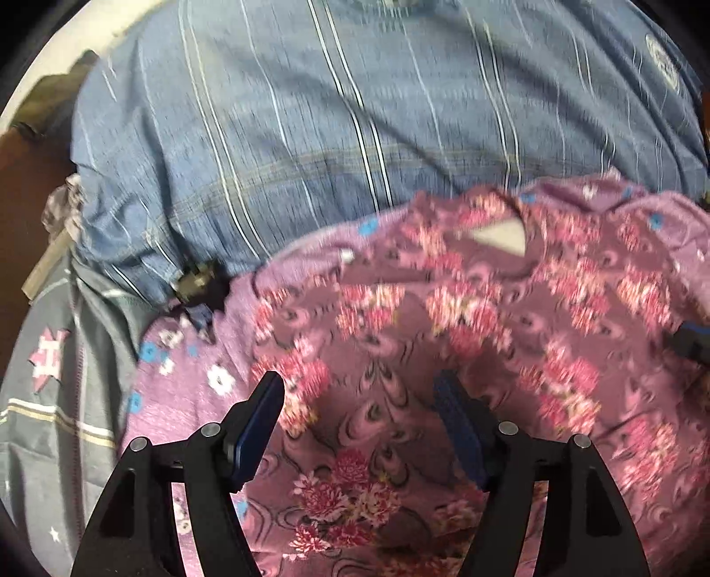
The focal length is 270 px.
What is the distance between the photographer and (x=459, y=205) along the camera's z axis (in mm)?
240

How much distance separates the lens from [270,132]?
0.704 feet

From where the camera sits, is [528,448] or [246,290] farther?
[246,290]

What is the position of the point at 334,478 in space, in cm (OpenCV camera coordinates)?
(-1.2, 9.2, 12.2)

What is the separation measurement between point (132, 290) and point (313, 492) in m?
0.336

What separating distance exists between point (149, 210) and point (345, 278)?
0.244 metres

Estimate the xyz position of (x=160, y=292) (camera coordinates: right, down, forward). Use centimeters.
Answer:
(-25.3, -1.2, 28.8)

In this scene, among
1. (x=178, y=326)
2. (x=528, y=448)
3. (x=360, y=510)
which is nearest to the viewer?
(x=528, y=448)

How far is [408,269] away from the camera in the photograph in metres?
0.207

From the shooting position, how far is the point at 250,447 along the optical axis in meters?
0.073

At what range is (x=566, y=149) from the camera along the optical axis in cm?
20.6

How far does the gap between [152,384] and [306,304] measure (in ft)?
0.551

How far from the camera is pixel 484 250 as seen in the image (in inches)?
8.14

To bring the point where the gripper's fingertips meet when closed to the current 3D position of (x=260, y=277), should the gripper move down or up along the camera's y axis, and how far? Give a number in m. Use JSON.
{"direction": "up", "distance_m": 0.060}

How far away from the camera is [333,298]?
202 mm

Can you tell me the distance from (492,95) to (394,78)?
100mm

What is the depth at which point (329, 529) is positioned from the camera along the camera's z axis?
101 mm

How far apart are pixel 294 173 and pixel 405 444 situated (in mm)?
239

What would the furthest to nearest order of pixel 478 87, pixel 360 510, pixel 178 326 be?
pixel 178 326, pixel 478 87, pixel 360 510

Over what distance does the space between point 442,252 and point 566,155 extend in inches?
8.37

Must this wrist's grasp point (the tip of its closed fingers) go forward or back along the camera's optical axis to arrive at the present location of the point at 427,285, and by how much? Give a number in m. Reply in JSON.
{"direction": "forward", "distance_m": 0.064}

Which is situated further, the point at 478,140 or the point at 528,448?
the point at 478,140

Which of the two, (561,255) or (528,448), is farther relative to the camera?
(561,255)

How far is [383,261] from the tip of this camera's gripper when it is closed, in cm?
11.1

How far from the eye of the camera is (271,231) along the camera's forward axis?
0.887ft

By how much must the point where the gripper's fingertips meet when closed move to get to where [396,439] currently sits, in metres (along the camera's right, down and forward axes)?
(0.021, 0.037, 0.001)

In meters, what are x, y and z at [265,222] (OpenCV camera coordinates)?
(-0.094, -0.082, 0.263)
